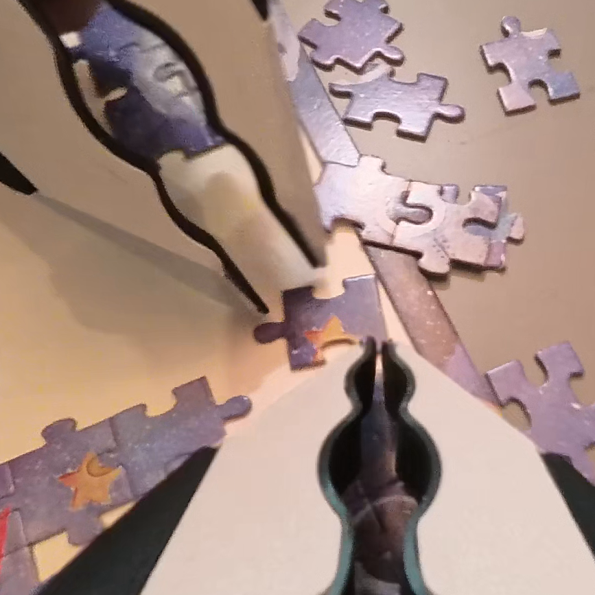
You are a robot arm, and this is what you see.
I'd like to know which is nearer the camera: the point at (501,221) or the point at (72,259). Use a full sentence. Looking at the point at (501,221) and the point at (72,259), the camera sits closer to the point at (501,221).
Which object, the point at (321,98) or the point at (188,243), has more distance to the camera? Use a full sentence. Of the two, the point at (321,98) and the point at (188,243), the farther is the point at (321,98).
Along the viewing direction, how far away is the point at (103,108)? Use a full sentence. The range from the camera to the point at (103,108) is 238mm.
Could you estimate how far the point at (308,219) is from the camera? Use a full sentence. The z-distance from the camera to the point at (308,219) is 167mm.
